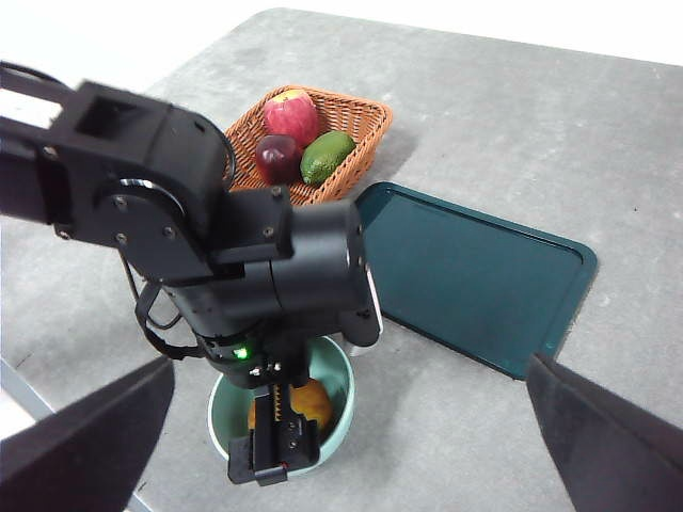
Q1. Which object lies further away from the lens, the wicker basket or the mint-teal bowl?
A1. wicker basket

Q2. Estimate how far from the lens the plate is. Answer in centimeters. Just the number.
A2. 48.3

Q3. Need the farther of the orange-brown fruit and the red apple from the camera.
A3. red apple

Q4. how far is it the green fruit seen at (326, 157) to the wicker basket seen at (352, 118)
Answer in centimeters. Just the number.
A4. 9.2

